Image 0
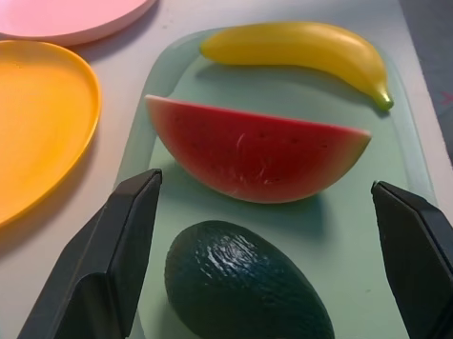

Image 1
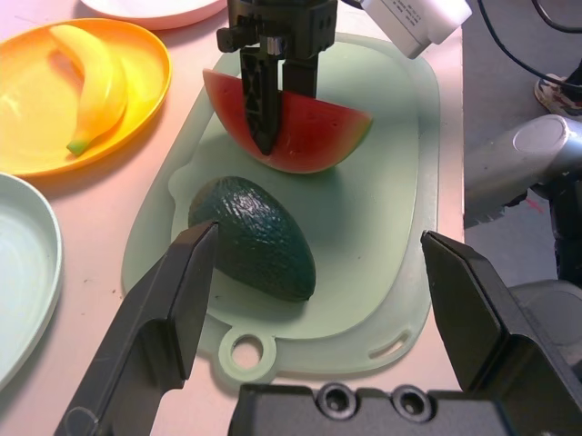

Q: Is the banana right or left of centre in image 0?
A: right
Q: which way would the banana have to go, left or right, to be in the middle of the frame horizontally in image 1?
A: right
